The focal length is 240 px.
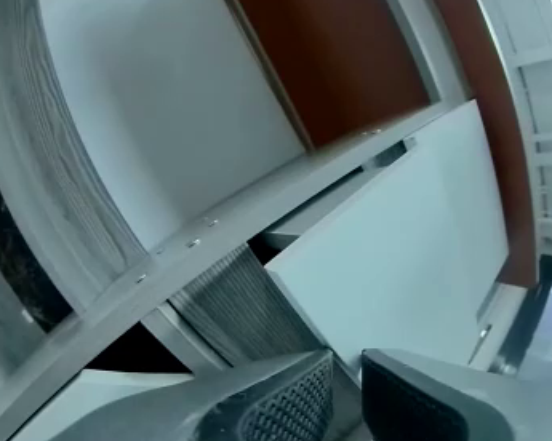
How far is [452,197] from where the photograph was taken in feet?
0.513

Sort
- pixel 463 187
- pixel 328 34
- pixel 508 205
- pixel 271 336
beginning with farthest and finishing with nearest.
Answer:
pixel 328 34 → pixel 508 205 → pixel 463 187 → pixel 271 336

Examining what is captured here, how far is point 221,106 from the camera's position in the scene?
0.463 m

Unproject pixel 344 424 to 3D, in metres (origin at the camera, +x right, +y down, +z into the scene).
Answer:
(0.046, 0.169, 0.157)

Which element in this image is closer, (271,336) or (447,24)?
(271,336)

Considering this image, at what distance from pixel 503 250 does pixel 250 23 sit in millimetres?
495

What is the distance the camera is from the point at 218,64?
462 mm

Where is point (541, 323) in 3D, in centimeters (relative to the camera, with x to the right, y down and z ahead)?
(205.1, 85.2, 108.8)

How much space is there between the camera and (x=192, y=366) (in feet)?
0.369

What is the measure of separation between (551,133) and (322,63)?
2339mm

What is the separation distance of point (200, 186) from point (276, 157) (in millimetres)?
162

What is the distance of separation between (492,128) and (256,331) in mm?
295

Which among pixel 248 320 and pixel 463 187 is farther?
pixel 463 187

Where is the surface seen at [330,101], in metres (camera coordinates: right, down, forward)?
(0.078, -0.189, 0.354)

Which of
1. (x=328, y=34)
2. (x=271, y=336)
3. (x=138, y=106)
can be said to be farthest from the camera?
(x=138, y=106)

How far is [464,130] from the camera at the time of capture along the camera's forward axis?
0.161 meters

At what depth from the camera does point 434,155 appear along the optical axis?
0.474 ft

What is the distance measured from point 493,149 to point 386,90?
154 millimetres

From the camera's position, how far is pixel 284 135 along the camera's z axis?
508 millimetres

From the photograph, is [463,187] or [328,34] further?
[328,34]

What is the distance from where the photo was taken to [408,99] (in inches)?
9.84

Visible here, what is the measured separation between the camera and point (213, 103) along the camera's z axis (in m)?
0.458

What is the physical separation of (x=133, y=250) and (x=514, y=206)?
47.8 cm
